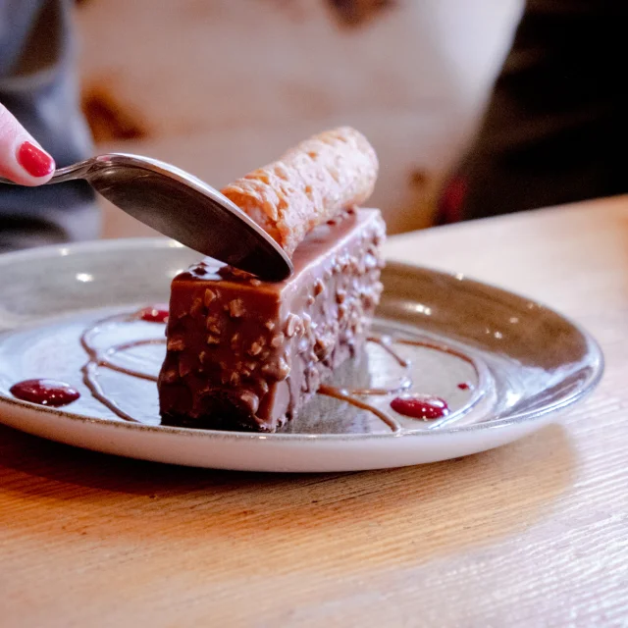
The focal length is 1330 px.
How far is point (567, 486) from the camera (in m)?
0.405
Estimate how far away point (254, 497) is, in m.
0.385
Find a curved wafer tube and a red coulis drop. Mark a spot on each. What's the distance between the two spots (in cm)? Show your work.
Curved wafer tube: pixel (307, 185), depth ~ 46.0 cm
Red coulis drop: pixel (45, 392), depth ~ 42.9 cm
Difference in the image plane ~ 10.9 cm
Depth difference = 46.0 - 42.9 = 3.1 cm
Total distance = sqrt(difference in the image plane**2 + depth difference**2) = sqrt(10.9**2 + 3.1**2) = 11.3 cm
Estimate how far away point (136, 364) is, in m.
0.465
